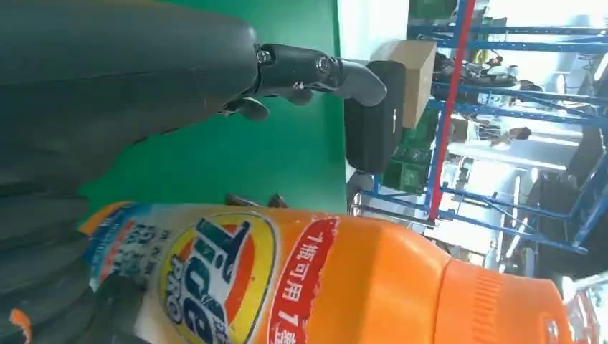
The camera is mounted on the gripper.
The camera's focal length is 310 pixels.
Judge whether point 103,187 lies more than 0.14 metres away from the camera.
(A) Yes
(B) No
A
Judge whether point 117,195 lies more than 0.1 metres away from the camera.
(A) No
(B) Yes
B
